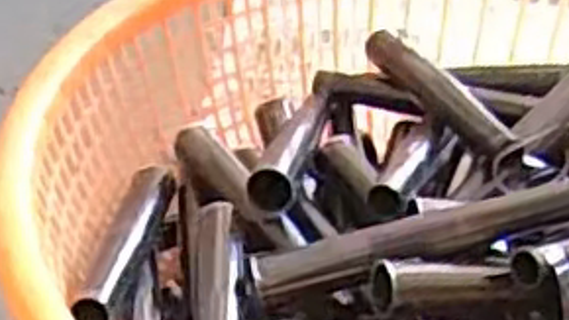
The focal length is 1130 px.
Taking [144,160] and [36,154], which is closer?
[36,154]

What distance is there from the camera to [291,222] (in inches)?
21.36

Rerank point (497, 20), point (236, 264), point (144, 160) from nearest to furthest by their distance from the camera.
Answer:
point (236, 264)
point (144, 160)
point (497, 20)

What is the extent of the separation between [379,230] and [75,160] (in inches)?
6.53

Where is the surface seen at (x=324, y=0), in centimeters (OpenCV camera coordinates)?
(2.4, -9.3, 66.8)

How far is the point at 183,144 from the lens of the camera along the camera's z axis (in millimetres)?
593

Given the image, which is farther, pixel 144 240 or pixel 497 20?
pixel 497 20

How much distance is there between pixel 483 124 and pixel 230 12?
162 mm

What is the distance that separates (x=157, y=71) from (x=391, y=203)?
173mm

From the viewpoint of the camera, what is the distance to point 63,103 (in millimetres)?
547

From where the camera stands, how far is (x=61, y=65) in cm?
54.9

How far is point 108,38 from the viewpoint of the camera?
580 millimetres

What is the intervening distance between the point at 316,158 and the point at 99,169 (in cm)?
11.2

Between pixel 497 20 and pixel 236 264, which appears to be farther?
pixel 497 20

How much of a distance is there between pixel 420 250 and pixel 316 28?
232 millimetres

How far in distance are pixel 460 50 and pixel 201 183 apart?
0.192m

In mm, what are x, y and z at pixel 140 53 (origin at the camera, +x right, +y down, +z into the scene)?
(-77, -56, 604)

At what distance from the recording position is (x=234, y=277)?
49.6 centimetres

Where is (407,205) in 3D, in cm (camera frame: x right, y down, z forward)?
(5.5, 2.0, 51.0)

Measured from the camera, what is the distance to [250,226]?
0.544m

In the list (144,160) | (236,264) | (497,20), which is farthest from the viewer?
(497,20)

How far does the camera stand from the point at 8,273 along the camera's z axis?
0.444 m

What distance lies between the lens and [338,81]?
663 mm
